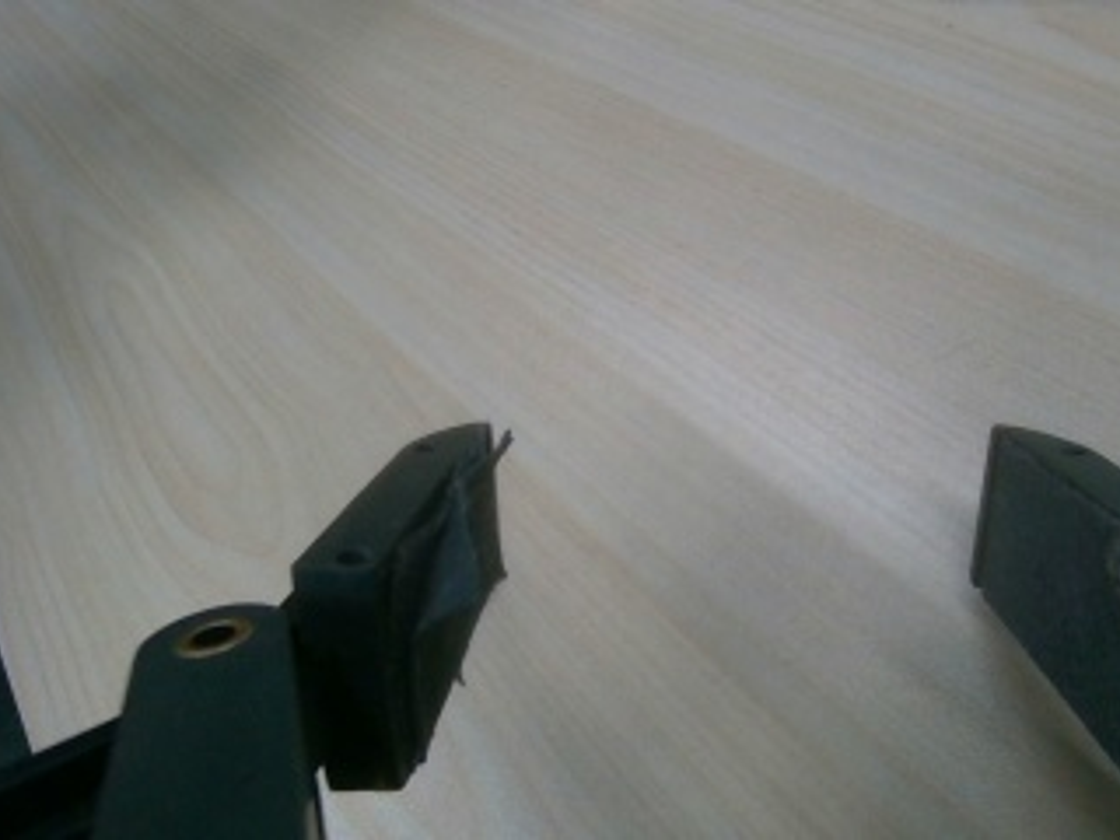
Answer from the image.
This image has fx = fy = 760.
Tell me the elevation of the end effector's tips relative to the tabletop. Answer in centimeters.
2.0 centimeters
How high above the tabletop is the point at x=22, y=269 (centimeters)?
0.0 centimeters
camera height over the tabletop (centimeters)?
12.1 centimeters
